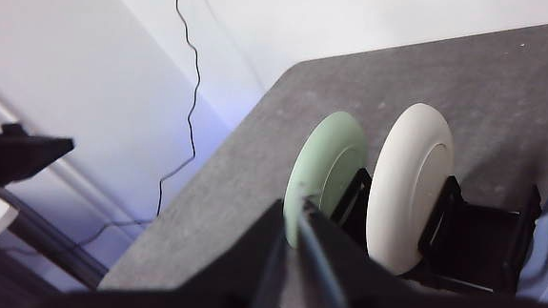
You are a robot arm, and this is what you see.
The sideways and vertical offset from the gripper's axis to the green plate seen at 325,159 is 35 mm to the right and 131 mm down.
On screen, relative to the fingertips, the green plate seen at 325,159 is higher.
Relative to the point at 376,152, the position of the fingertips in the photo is lower.
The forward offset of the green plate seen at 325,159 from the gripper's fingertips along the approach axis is 308 mm.
